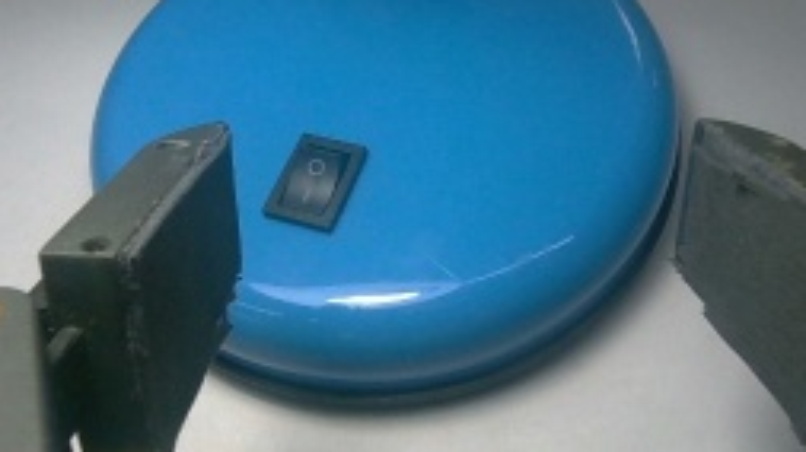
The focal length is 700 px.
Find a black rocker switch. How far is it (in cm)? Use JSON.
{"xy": [313, 183], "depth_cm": 14.2}
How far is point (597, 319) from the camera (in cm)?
14.8
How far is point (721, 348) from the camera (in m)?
0.143
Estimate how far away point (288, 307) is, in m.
0.131
